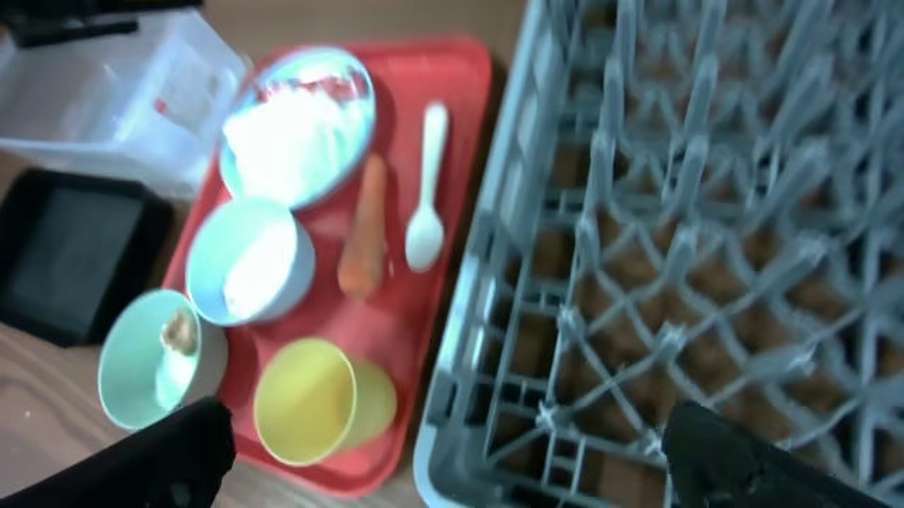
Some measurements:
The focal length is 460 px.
how far ahead along the gripper direction is the large grey plastic rack @ x=678, y=254
(in inches)
Answer:
6.2
Does the large grey plastic rack @ x=678, y=254 sit on the left-hand side of the gripper in this picture?
Answer:
No.
